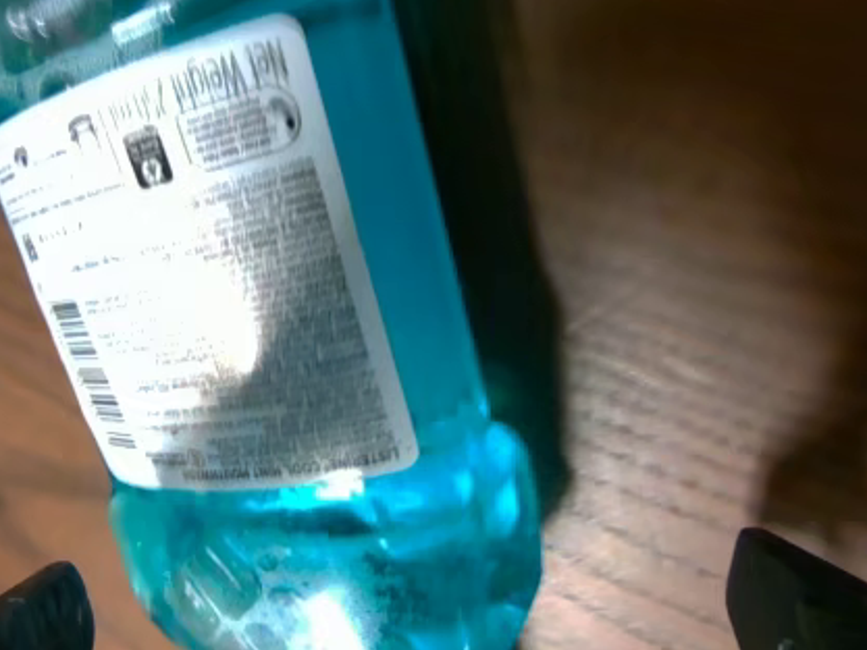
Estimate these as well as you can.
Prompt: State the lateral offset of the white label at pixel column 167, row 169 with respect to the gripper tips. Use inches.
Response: It comes to 1.0 in left.

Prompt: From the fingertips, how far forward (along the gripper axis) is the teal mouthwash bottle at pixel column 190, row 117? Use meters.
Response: Roughly 0.008 m ahead of the tips.

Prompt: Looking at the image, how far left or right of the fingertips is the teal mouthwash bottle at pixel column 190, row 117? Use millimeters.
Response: Roughly 22 mm left.

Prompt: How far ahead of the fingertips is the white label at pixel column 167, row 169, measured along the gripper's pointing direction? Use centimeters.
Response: Estimated 0.8 cm.

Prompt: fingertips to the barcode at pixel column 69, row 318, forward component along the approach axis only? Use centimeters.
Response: 1.5 cm in the pointing direction.

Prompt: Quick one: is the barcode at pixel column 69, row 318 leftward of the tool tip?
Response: Yes.

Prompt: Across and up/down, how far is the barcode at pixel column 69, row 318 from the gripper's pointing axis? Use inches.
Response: The gripper should go 1.7 in left and 1.5 in up.

